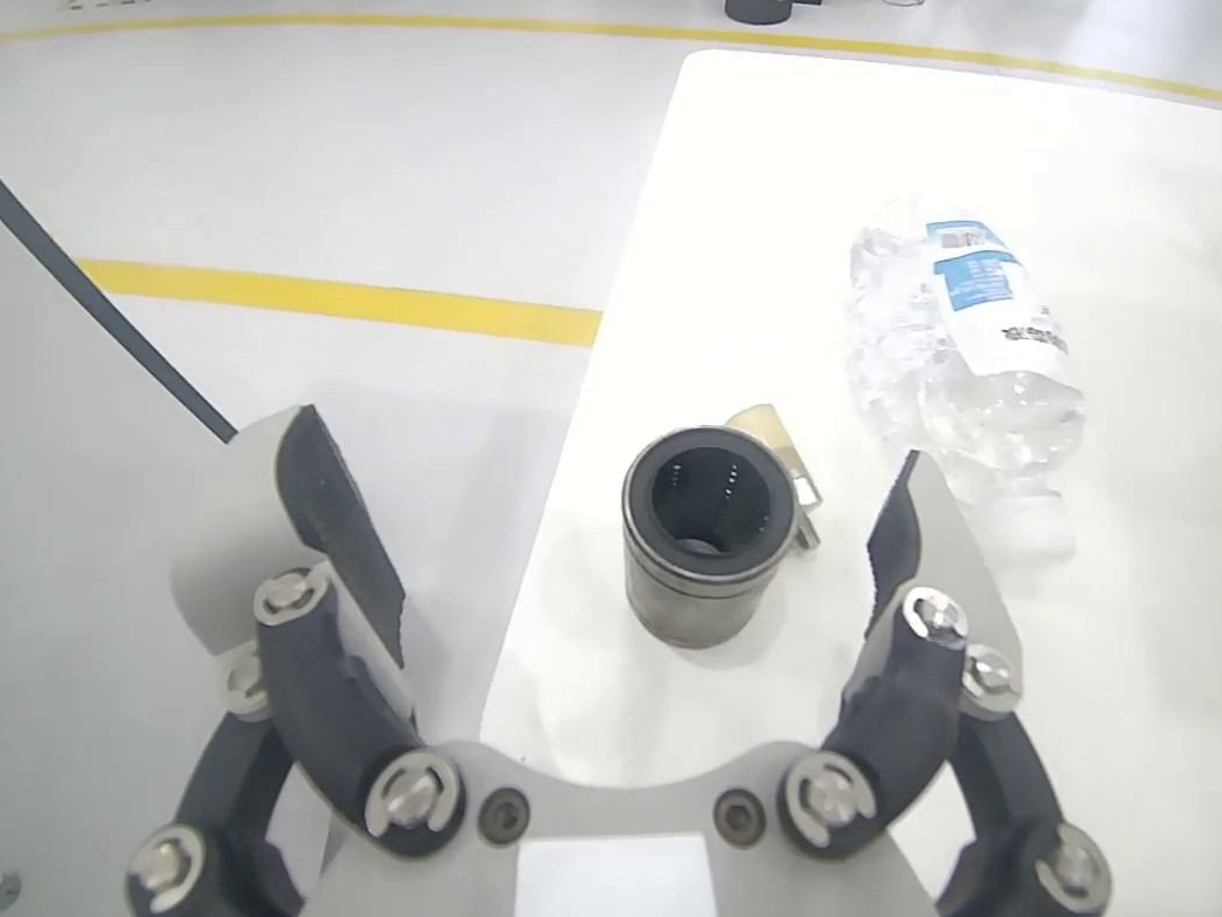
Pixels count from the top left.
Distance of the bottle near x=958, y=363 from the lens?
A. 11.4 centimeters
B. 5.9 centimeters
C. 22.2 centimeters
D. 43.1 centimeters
C. 22.2 centimeters
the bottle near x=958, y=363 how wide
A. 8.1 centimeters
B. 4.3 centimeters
A. 8.1 centimeters
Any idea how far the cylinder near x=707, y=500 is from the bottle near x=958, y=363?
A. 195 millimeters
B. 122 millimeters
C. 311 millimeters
B. 122 millimeters
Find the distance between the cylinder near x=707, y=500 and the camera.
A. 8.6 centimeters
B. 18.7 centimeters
B. 18.7 centimeters
